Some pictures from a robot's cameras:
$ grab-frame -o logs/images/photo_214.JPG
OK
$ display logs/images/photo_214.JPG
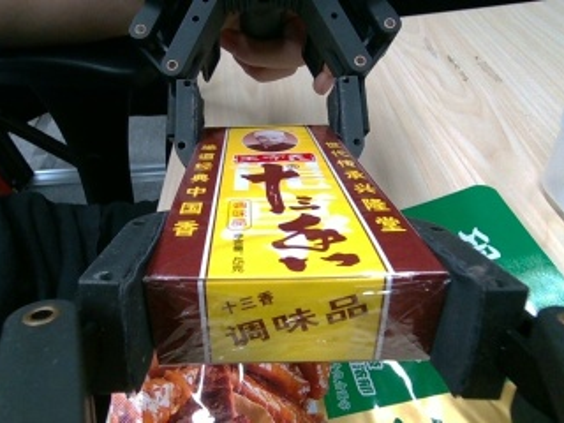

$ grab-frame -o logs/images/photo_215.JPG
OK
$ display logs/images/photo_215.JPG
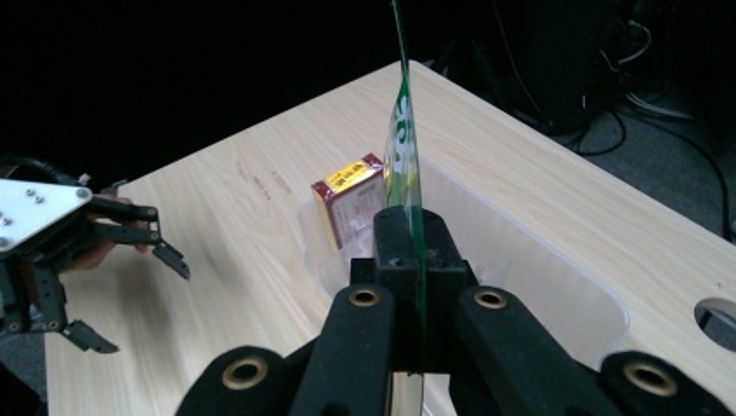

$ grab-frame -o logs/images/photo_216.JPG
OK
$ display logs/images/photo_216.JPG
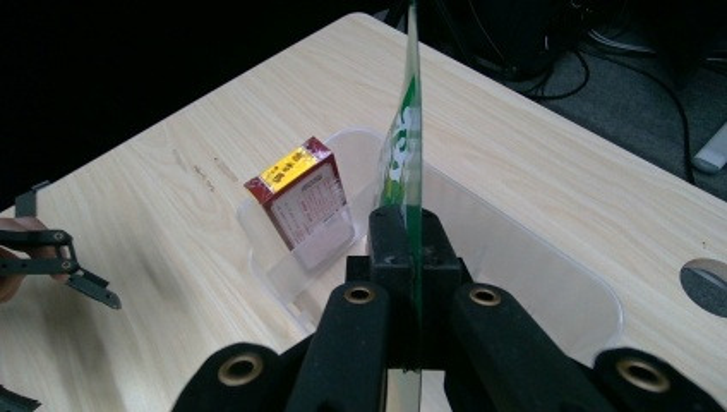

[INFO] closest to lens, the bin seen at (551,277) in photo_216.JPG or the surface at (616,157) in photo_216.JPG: The bin seen at (551,277) in photo_216.JPG.
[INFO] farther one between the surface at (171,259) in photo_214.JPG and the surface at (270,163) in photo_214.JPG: The surface at (270,163) in photo_214.JPG.
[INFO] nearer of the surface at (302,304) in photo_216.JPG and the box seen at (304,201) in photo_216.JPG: The box seen at (304,201) in photo_216.JPG.
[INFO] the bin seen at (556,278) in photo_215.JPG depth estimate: 28.6 cm.
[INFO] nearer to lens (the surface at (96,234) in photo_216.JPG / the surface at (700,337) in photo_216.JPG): The surface at (700,337) in photo_216.JPG.
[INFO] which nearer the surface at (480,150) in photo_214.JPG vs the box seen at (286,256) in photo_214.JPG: The box seen at (286,256) in photo_214.JPG.
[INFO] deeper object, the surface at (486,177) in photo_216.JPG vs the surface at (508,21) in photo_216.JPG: The surface at (508,21) in photo_216.JPG.
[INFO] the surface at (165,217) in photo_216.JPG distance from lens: 39.8 cm.
